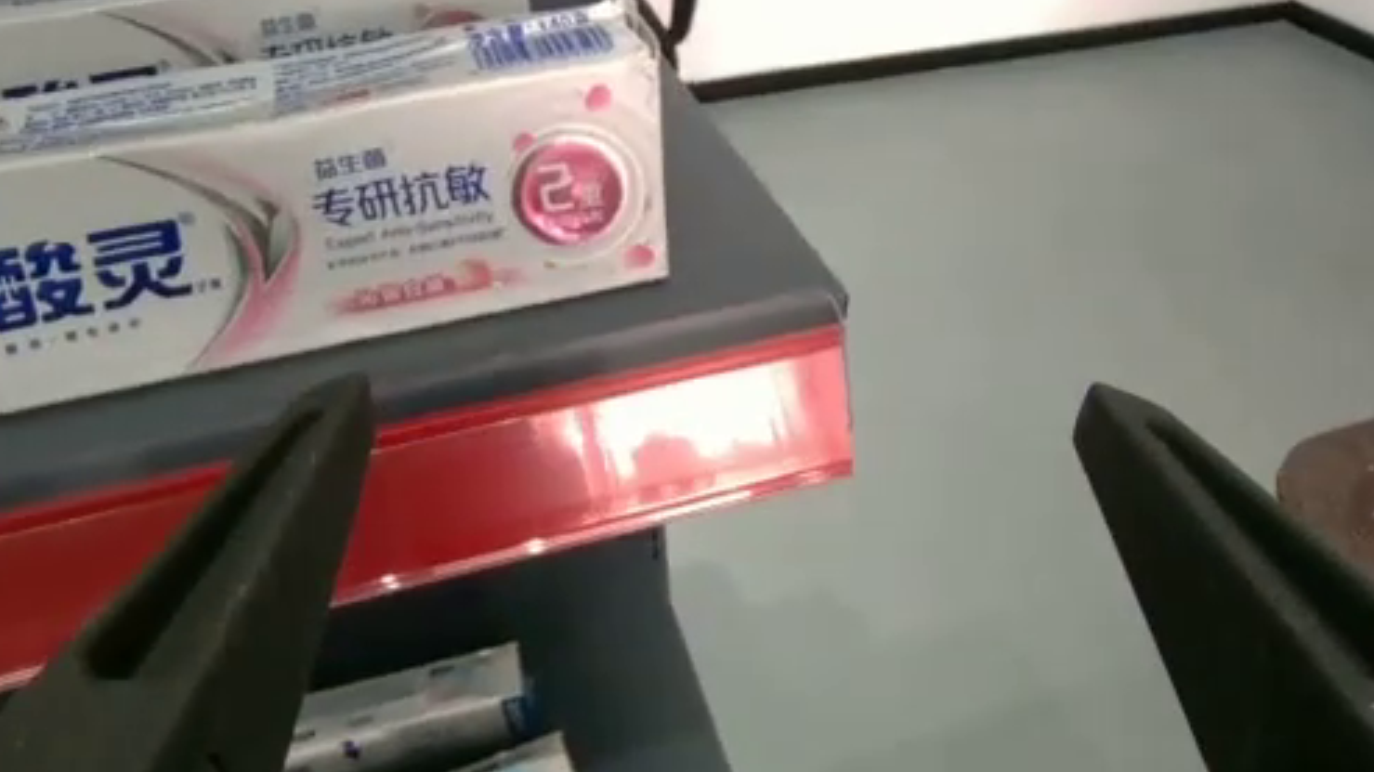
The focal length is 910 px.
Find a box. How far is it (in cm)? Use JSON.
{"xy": [23, 271], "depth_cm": 21.0}
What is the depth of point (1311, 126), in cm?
310.9
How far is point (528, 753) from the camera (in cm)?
60.0
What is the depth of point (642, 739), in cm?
64.1
